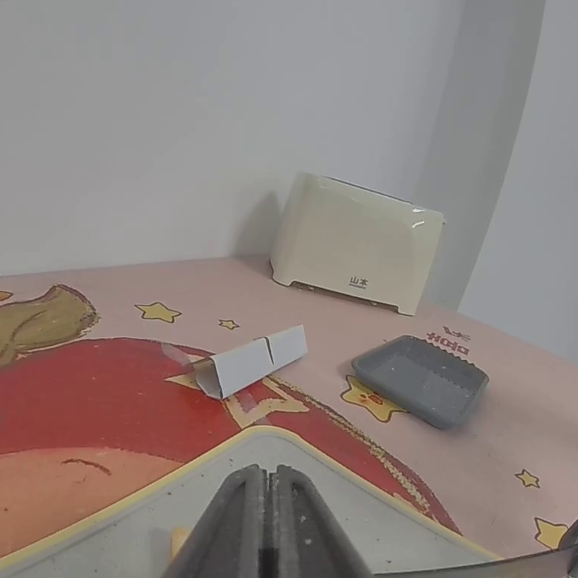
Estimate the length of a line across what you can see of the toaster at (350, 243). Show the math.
Actual size: about 23.8 cm
Edge pixels: (280, 223), (431, 267)
Apparent size = sqrt((431 - 280)^2 + (267 - 223)^2) = 157 px
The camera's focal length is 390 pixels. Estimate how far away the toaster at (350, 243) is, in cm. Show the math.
Distance = focal length * actual size / apparent size = 390 * 23.8 / 157 = 59.1 cm
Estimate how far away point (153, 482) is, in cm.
17.4
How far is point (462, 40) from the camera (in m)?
1.27
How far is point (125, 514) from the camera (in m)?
0.15
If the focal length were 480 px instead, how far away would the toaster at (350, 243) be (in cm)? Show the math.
Distance = focal length * actual size / apparent size = 480 * 23.8 / 157 = 72.8 cm
